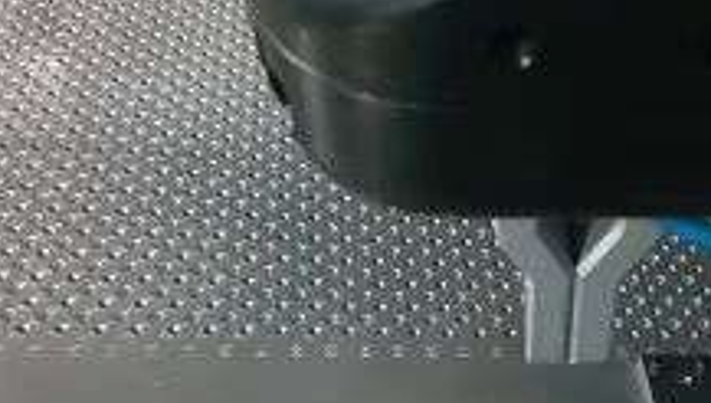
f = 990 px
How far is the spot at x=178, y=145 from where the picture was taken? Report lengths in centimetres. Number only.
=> 71.8
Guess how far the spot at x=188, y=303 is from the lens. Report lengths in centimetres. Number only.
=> 60.8
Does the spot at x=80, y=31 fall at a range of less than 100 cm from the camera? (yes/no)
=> yes
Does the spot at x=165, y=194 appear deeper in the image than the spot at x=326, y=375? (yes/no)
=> yes
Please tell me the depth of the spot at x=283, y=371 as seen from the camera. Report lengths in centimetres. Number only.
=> 57.3
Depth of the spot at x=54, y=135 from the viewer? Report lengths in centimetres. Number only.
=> 71.6
